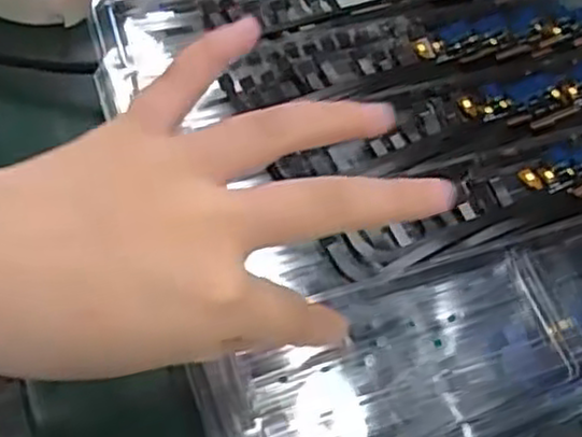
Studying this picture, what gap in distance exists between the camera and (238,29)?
0.242m

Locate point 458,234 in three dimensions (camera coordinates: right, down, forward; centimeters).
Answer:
(6.7, 0.6, 30.3)

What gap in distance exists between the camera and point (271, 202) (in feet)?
0.760

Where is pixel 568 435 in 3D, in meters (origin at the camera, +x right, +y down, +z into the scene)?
(0.100, 0.078, 0.268)

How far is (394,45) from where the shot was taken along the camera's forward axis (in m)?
0.356

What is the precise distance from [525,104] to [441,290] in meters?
0.102

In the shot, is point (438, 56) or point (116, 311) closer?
point (116, 311)

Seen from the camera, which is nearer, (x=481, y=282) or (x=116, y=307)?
(x=116, y=307)

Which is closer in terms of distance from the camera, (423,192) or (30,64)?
(423,192)

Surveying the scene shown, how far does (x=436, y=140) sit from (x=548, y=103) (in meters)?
0.059

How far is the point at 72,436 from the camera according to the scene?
32.6 cm

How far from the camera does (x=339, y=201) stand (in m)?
0.235

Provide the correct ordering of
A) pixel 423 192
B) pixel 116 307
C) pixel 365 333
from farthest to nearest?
pixel 365 333
pixel 423 192
pixel 116 307

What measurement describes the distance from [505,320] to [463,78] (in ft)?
0.380

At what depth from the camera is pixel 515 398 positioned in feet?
0.905

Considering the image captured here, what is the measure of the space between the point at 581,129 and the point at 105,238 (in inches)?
8.61

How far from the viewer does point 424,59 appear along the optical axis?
354 mm

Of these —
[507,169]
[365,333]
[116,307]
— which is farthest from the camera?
[507,169]

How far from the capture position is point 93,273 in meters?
0.214

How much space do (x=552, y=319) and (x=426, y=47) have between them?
5.51 inches

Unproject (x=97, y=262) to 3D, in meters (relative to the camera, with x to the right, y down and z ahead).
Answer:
(-0.052, 0.012, 0.213)

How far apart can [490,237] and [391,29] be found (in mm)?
118

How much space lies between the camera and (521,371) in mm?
280
